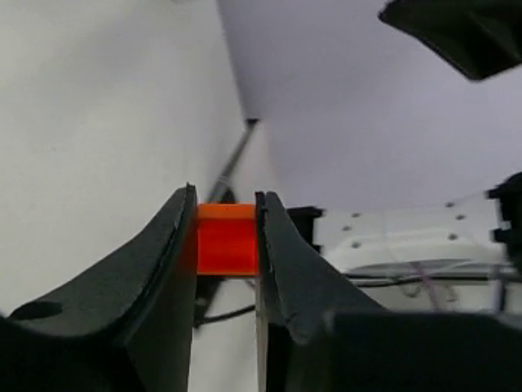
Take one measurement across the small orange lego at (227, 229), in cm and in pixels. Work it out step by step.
Real size ≈ 1.9 cm
Opposite edges: (227, 203), (227, 277)
Size in the image = 277 − 203 = 74 px
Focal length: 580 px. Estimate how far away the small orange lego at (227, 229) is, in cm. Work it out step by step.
Distance = focal length × real size ÷ size in the image = 580 × 1.9 ÷ 74 = 14.9 cm
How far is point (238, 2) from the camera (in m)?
0.867
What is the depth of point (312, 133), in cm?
94.4
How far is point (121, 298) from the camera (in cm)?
7.9
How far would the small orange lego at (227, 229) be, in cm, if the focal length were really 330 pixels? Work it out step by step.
Distance = focal length × real size ÷ size in the image = 330 × 1.9 ÷ 74 = 8.5 cm
